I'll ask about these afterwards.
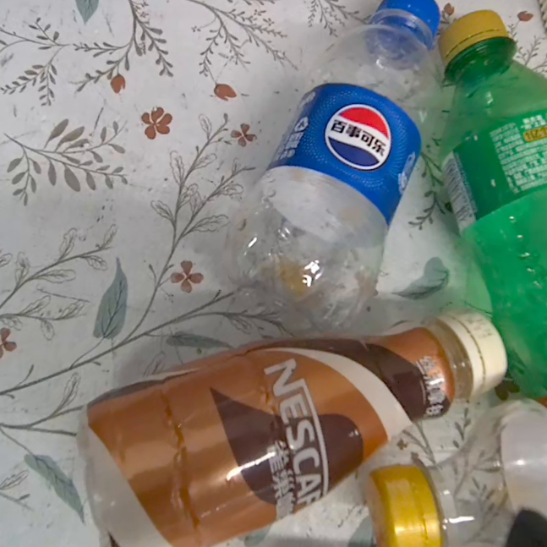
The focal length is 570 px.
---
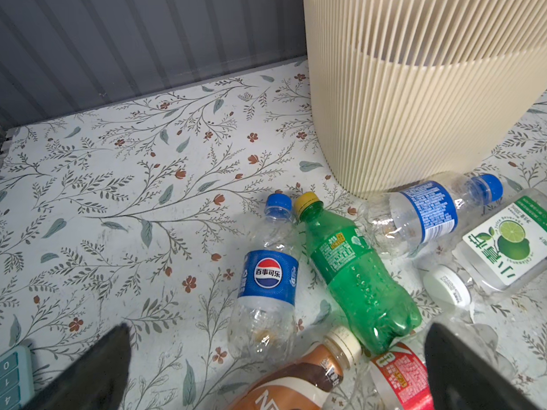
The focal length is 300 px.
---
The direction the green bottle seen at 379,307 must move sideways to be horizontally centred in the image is left.
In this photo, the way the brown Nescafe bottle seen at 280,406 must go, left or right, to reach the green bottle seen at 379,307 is right.
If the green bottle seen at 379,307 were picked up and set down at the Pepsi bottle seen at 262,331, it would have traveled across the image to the left.
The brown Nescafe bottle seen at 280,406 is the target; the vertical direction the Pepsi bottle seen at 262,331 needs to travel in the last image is down.
